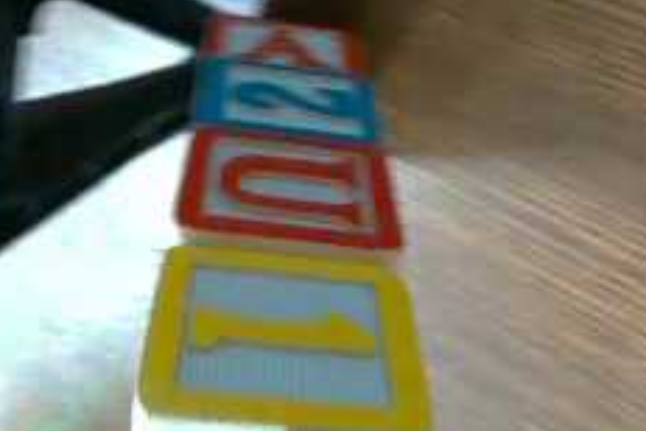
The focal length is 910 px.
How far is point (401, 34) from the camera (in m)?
0.185
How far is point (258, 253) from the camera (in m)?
0.120
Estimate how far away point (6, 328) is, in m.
0.336
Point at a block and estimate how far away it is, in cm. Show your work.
Position in the image: (269, 99)
Endpoints: (196, 90), (374, 111)
Apparent size = √((374 - 196)² + (111 - 90)²) = 179 px
Physical size ≈ 3.2 cm
Distance = focal length · physical size / apparent size = 910 · 3.2 / 179 = 16.3 cm
